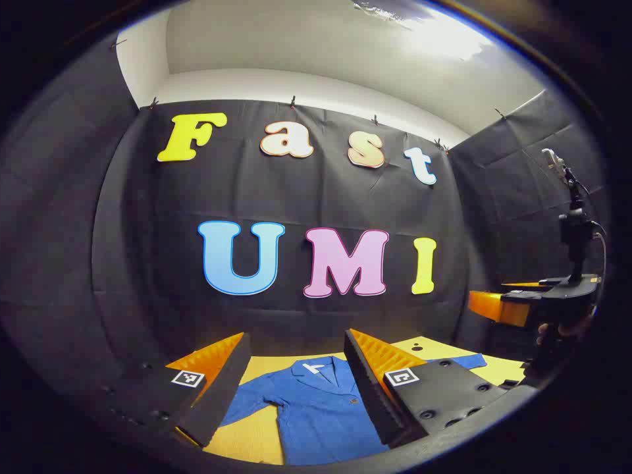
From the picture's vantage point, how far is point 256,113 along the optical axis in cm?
72.3

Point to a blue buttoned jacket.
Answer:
(316, 409)

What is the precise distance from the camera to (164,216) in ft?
2.104

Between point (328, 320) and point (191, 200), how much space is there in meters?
0.728

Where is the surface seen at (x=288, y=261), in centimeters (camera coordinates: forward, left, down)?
(72.7, 9.5, 9.6)

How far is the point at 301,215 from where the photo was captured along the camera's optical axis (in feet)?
2.435

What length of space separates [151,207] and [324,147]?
748mm

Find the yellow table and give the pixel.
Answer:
(263, 441)

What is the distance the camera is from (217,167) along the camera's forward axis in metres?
0.685

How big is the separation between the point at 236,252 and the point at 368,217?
519 mm

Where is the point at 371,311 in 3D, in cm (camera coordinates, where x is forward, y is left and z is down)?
(78.2, -23.1, 33.9)

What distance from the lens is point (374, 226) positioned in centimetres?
80.8

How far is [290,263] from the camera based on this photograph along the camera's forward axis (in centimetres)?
72.8

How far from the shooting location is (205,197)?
0.671 m

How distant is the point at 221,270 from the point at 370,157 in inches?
30.66

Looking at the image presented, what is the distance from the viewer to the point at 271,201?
720 mm
